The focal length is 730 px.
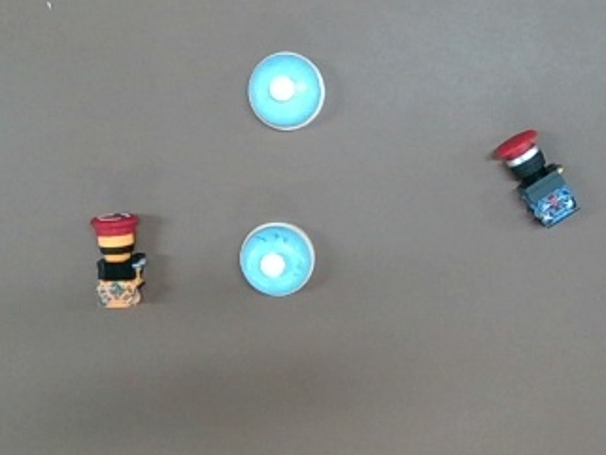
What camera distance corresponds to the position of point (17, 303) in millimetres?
672

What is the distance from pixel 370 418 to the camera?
0.655m

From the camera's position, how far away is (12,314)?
673 mm

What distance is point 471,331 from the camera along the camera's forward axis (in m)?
0.639

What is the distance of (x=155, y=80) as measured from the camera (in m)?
0.640

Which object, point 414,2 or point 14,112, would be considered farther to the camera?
point 14,112

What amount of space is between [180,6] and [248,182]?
0.515 feet

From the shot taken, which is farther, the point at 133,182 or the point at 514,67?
the point at 133,182

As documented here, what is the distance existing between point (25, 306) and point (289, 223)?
24.9cm

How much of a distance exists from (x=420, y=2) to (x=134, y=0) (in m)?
0.239

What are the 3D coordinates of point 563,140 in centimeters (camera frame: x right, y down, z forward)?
(22.4, -7.4, 61.3)

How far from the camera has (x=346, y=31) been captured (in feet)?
2.036

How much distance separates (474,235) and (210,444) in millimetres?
306

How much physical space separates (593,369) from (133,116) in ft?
1.517

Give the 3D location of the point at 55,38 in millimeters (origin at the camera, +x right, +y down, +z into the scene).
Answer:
(-208, -159, 643)

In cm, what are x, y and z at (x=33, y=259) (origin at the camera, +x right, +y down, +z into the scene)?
(-23.7, 2.9, 66.6)

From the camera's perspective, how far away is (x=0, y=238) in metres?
0.667

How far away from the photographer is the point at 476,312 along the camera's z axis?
2.087 ft

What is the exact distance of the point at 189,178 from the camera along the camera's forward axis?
64.6 cm

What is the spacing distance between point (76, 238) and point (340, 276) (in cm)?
23.5
